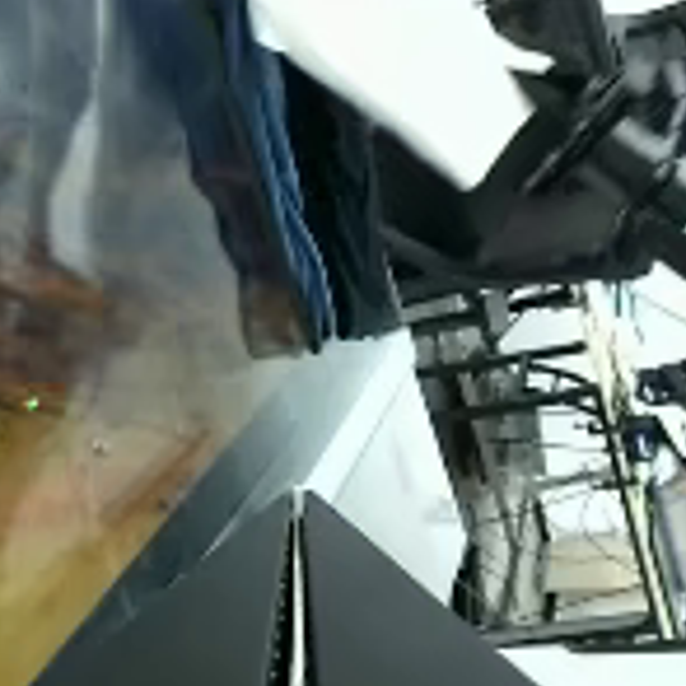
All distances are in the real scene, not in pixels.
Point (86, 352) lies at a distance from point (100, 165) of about 13cm.
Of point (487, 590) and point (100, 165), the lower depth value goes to point (100, 165).
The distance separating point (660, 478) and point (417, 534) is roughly 215cm.
